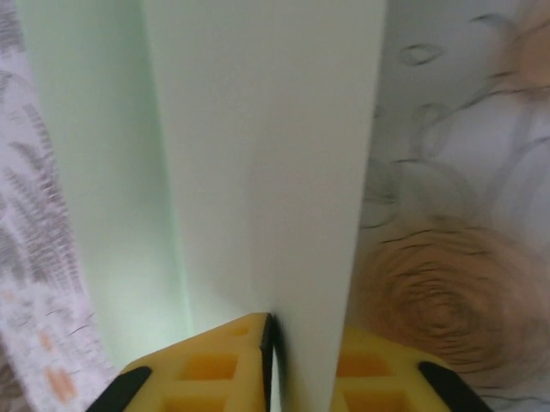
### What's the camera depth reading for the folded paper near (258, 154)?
3.5 inches

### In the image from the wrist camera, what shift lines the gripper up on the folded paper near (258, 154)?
left by 0.3 inches and up by 1.8 inches

